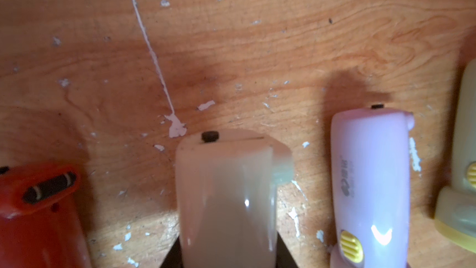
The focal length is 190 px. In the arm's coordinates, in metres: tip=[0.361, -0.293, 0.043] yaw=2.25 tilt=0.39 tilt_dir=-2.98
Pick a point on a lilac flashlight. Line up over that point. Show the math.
Lilac flashlight: pixel (371, 196)
Spot straight below the gripper: (229, 238)
Offset right in the picture ≈ 0.076 m
Offset up in the picture ≈ 0.017 m
Picture right, in the arm's axes = (cos(yaw), sin(yaw)) = (cos(2.25), sin(2.25)) = (-0.628, 0.778)
Picture up, in the arm's axes = (-sin(yaw), cos(yaw)) = (-0.778, -0.628)
Move = offset right * picture right + offset up * picture up = 0.076 * (-0.628, 0.778) + 0.017 * (-0.778, -0.628) = (-0.061, 0.048) m
New position = tip + move = (0.361, -0.293) + (-0.061, 0.048) = (0.300, -0.245) m
Distance to move = sqrt((-0.061)^2 + 0.048^2) = 0.078 m
Lined up before the move (within 0.02 m)? 0.078 >= 0.02, so no
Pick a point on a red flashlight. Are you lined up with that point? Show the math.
Red flashlight: pixel (17, 231)
Spot straight below the gripper: (229, 238)
Offset right in the picture ≈ -0.083 m
Offset up in the picture ≈ 0.020 m
Picture right, in the arm's axes = (cos(yaw), sin(yaw)) = (cos(2.25), sin(2.25)) = (-0.628, 0.778)
Picture up, in the arm's axes = (-sin(yaw), cos(yaw)) = (-0.778, -0.628)
Move = offset right * picture right + offset up * picture up = -0.083 * (-0.628, 0.778) + 0.020 * (-0.778, -0.628) = (0.037, -0.077) m
New position = tip + move = (0.361, -0.293) + (0.037, -0.077) = (0.398, -0.370) m
Distance to move = sqrt(0.037^2 + (-0.077)^2) = 0.085 m
Lined up (within 0.02 m)? 0.085 >= 0.02, so no
